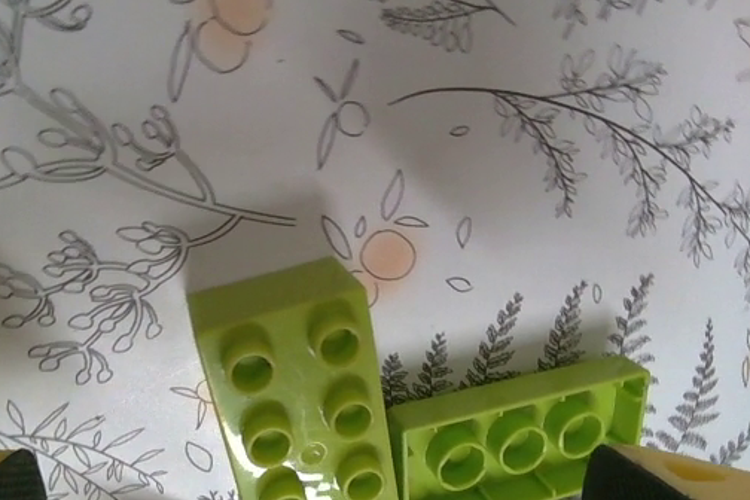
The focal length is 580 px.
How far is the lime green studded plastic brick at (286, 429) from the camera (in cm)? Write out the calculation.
Physical size ≈ 3.3 cm
Edges: (226, 446), (383, 404)
Size in the image = √((383 - 226)² + (446 - 404)²) = 163 px
Depth = focal length · physical size / size in the image = 580 · 3.3 / 163 = 11.7 cm
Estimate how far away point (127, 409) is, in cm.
12.1
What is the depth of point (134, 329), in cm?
11.6
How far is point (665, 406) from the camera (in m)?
0.163
